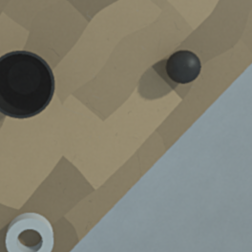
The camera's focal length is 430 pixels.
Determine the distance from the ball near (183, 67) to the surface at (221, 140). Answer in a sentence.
A string stretched from the ball near (183, 67) to the surface at (221, 140) would measure 29.3 inches.
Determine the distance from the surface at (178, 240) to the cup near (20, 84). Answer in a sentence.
A string stretched from the surface at (178, 240) to the cup near (20, 84) would measure 25.5 inches.
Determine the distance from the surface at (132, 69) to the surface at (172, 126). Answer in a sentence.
A string stretched from the surface at (132, 69) to the surface at (172, 126) would measure 3.4 inches.
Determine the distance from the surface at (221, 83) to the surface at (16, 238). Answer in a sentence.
A string stretched from the surface at (221, 83) to the surface at (16, 238) would measure 12.4 inches.
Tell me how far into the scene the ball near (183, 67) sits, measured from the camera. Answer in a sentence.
The distance between the camera and the ball near (183, 67) comes out to 19.8 inches.
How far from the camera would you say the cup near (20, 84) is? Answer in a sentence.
The depth of the cup near (20, 84) is 19.8 inches.
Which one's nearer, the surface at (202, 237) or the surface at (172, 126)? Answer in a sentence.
Looking at the surface at (202, 237) and the surface at (172, 126), the camera sits closer to the surface at (172, 126).
